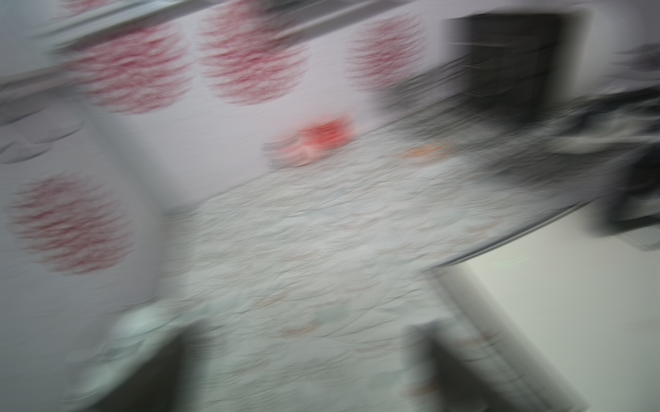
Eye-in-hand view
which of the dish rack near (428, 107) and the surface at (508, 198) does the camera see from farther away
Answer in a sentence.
The more distant is the dish rack near (428, 107).
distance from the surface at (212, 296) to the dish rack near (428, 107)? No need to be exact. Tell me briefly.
Looks like 27in.
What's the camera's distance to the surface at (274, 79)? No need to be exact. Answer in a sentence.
Its depth is about 24in.
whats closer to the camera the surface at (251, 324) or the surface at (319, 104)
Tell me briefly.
Going with the surface at (251, 324).
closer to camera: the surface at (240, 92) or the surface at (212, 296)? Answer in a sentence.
I'd say the surface at (212, 296).
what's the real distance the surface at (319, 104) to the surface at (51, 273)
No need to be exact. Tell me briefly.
Roughly 26in.
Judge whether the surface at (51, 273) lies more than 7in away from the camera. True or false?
true
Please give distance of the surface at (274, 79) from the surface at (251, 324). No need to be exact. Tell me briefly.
~22in
